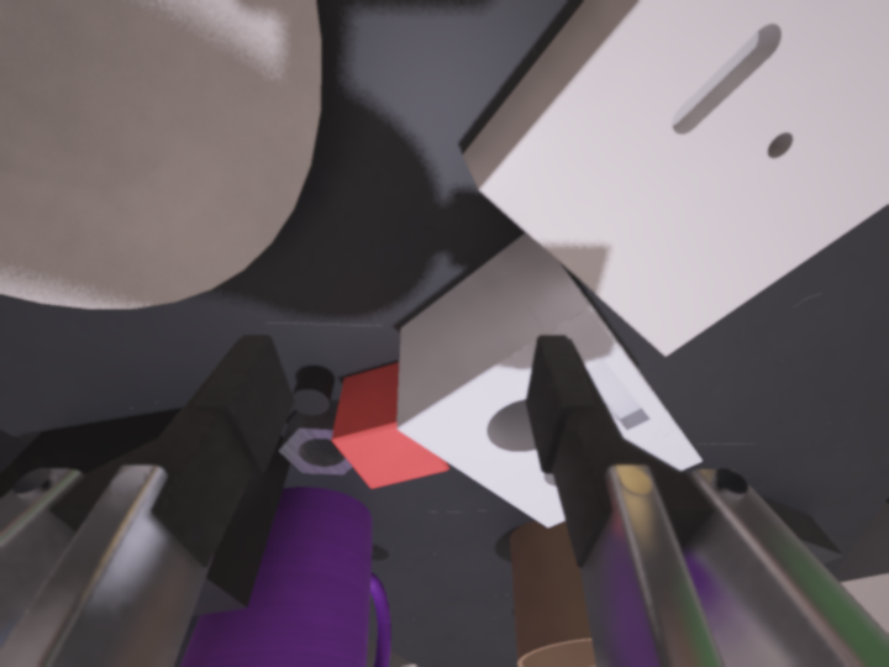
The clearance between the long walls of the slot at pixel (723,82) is 0.7 centimetres.
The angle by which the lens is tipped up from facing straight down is 37 degrees.
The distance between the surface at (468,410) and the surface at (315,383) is 8.7 centimetres.
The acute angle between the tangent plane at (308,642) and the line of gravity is 1 degree.
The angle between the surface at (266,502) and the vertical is 0 degrees.
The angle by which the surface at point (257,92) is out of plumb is 66 degrees.
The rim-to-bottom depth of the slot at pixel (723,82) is 0.7 centimetres.
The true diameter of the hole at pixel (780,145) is 0.6 centimetres.
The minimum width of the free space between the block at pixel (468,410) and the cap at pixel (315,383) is 4.5 centimetres.
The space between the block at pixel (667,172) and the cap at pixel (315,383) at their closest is 11.9 centimetres.
